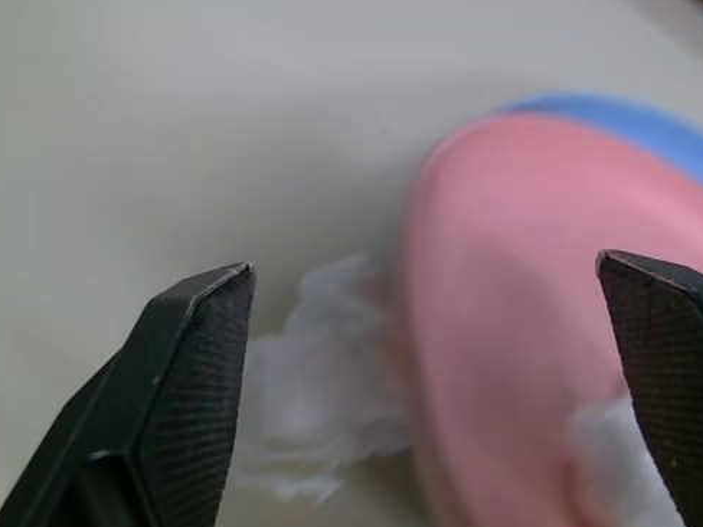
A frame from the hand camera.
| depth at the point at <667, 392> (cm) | 7.8 |
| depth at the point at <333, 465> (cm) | 11.9 |
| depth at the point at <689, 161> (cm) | 22.8 |
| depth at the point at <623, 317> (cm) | 9.4 |
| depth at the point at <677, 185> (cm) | 20.2 |
